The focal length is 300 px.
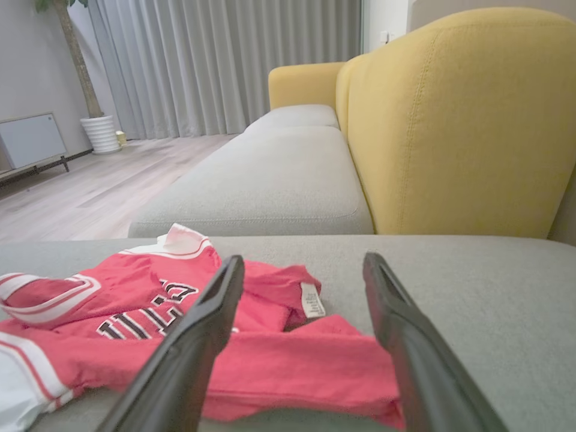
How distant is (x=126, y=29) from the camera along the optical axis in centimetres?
358.5

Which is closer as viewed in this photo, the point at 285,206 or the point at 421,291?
the point at 421,291

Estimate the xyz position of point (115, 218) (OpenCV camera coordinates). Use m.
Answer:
(-0.928, 0.013, 1.616)

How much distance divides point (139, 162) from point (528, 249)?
9.970 feet

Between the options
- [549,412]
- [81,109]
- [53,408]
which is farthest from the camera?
[81,109]

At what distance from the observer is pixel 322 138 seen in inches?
49.45

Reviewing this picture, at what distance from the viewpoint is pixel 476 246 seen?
406 millimetres

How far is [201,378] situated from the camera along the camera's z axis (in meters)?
0.071

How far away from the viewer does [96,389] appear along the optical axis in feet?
0.759

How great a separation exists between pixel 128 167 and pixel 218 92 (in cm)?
164.8

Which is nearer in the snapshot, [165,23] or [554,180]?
[554,180]

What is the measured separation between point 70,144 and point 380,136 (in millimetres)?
3548

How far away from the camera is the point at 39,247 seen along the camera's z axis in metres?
0.516

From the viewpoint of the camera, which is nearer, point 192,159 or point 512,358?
point 512,358

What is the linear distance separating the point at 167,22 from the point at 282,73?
69.39 inches

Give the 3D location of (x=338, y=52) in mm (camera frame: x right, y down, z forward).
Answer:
(591, -1892, 3529)

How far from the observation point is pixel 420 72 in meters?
0.479

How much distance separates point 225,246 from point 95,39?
172.12 inches

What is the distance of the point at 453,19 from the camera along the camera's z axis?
46.1 cm

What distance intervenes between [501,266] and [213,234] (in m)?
0.522

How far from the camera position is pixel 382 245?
1.383ft

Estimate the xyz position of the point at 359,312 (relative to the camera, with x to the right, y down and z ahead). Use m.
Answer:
(0.072, 0.097, 0.287)

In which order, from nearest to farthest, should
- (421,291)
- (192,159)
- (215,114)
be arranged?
(421,291) < (192,159) < (215,114)
